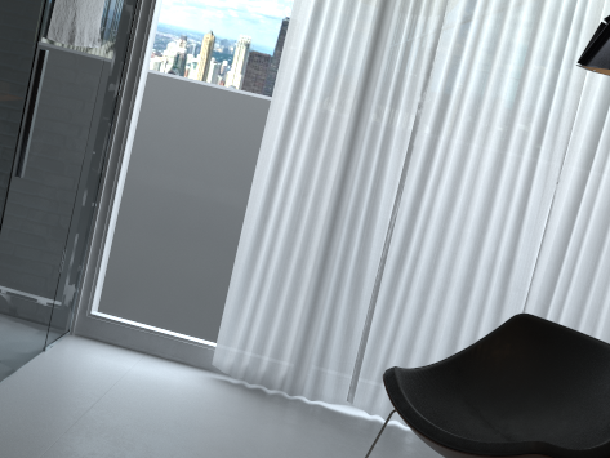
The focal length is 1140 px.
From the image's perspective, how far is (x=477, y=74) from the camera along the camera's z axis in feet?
15.5

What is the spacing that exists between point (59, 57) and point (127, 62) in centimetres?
91

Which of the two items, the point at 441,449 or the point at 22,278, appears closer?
the point at 441,449

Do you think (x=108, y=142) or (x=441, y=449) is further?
(x=108, y=142)

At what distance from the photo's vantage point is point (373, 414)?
492cm

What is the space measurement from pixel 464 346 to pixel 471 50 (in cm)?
123

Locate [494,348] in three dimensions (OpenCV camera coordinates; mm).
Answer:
(700, 444, 4304)

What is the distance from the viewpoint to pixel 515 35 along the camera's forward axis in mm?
4664

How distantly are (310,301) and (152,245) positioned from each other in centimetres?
76

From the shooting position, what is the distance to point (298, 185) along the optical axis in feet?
15.9

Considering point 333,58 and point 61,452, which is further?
point 333,58

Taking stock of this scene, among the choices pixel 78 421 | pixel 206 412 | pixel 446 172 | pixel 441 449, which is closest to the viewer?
pixel 441 449

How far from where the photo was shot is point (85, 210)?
484 centimetres

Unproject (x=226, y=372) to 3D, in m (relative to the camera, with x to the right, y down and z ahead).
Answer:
(-0.34, 0.62, 4.97)

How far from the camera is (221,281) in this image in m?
5.04

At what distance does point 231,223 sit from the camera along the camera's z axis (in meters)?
5.01

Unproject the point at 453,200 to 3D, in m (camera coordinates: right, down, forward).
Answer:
(0.61, -0.12, 4.73)

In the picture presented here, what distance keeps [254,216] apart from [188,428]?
3.42 ft

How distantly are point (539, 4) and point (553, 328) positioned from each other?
1296mm

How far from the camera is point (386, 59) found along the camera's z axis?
4.74 meters

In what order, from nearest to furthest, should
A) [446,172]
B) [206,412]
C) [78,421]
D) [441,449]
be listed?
1. [441,449]
2. [78,421]
3. [206,412]
4. [446,172]

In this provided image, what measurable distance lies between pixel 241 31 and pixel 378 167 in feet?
2.76

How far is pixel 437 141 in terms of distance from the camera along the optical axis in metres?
4.72
